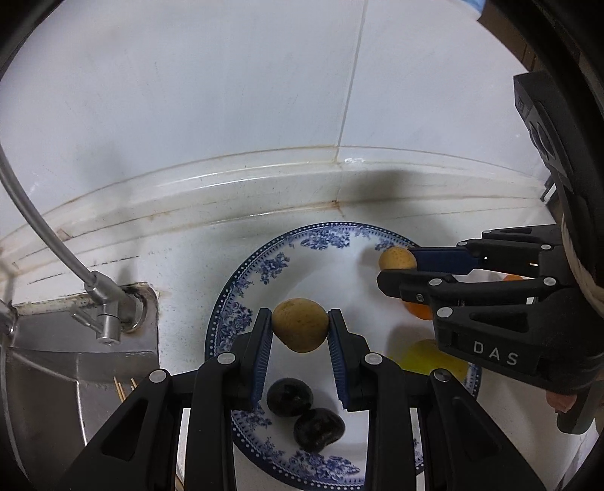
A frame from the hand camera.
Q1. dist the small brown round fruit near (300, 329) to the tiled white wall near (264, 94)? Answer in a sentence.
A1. The real-world distance between the small brown round fruit near (300, 329) and the tiled white wall near (264, 94) is approximately 15.9 centimeters.

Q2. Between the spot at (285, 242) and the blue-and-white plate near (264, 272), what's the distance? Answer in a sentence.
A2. Taking depth into account, the spot at (285, 242) and the blue-and-white plate near (264, 272) are 3.1 centimeters apart.

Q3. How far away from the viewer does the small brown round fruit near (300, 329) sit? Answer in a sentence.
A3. Looking through the camera, the small brown round fruit near (300, 329) is about 10.0 centimeters away.

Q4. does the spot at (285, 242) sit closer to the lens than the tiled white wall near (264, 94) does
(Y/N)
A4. N

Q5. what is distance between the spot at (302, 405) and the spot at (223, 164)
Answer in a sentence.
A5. The 3D distance between the spot at (302, 405) and the spot at (223, 164) comes to 18.9 centimeters.

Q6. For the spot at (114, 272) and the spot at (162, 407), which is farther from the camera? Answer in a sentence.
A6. Of the spot at (114, 272) and the spot at (162, 407), the one sitting further away is the spot at (114, 272).

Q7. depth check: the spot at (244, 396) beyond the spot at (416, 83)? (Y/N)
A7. N

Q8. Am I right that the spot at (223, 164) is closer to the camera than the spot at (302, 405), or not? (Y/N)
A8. N

